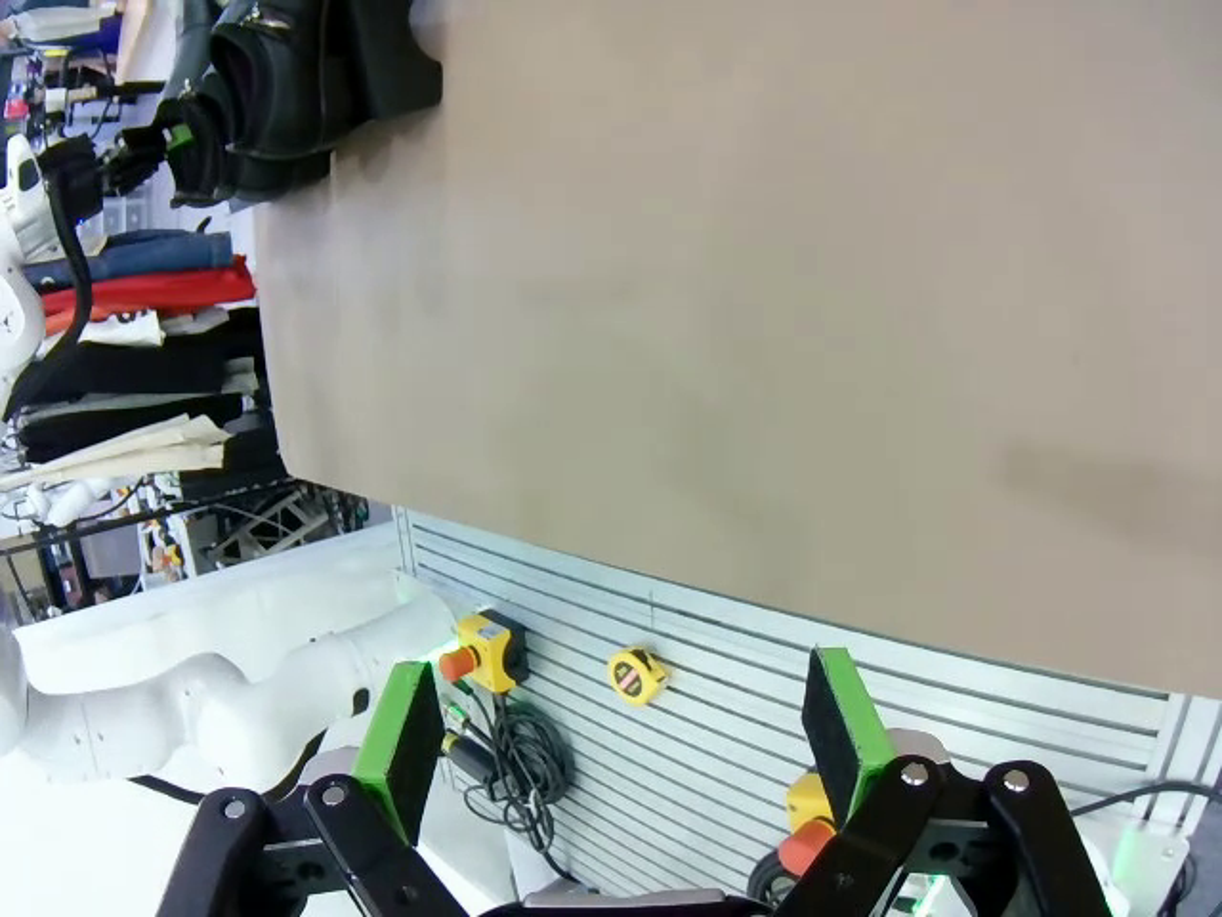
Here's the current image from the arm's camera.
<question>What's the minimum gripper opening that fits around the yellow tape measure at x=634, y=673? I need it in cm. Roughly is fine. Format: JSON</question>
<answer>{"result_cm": 6}</answer>
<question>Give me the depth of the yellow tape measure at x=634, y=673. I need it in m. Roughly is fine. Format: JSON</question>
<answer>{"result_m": 0.68}</answer>
